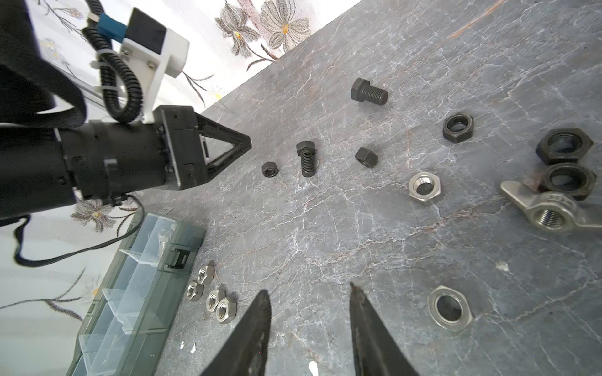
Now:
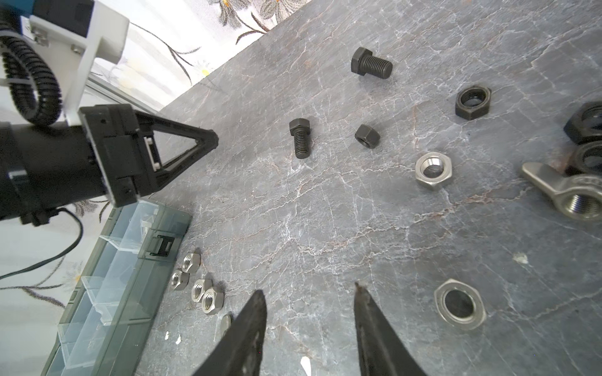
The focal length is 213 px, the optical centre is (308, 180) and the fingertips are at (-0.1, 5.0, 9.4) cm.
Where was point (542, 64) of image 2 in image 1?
[517, 94]
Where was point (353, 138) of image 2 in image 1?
[354, 159]
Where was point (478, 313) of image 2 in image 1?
[465, 315]
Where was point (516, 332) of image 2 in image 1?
[500, 333]
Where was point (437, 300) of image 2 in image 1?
[429, 305]
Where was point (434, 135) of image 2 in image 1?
[425, 156]
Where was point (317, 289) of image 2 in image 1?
[323, 298]
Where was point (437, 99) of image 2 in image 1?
[428, 124]
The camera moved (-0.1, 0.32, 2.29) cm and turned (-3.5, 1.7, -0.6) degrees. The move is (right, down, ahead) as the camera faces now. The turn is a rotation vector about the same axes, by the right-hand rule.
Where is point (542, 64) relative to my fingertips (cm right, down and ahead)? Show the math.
Match in image 1: (517, 94)
Lens distortion: small
Corrected for the turn = (517, 94) rotated by (3.5, -1.7, 0.6) degrees = (511, 83)
Disparity in x = 511 − 542 = -31 px
Pixels from centre = 511 − 308 = 203 px
Depth = (focal length × move right − pixels from centre × move ahead) ÷ disparity = (213 × (-0.1) − 203 × 2.29) ÷ (-31) = (-21.3 − 464.87) ÷ (-31) = -486.17 ÷ (-31) = 15.7 cm
Right of the camera ≈ 17.3 cm
Down from the camera ≈ -8.0 cm
From the fingertips = (right, down, depth) − fingertips = (17.3, -8.0, 15.7) − (-0.1, 5.0, 9.4) = (17.4, -13.0, 6.3) cm
Would closing now pinch that exact spot? no
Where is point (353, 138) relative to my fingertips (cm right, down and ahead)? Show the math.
Match in image 1: (354, 159)
Lens distortion: small
Corrected for the turn = (354, 159) rotated by (3.5, -1.7, 0.6) degrees = (348, 146)
Disparity in y = 146 − 138 = 8 px, too small to triangulate
Depth ≈ 21.8 cm
Right of the camera ≈ 4.6 cm
Down from the camera ≈ -4.0 cm
From the fingertips = (right, down, depth) − fingertips = (4.6, -4.0, 21.8) − (-0.1, 5.0, 9.4) = (4.7, -9.0, 12.4) cm
Would closing now pinch that exact spot? no
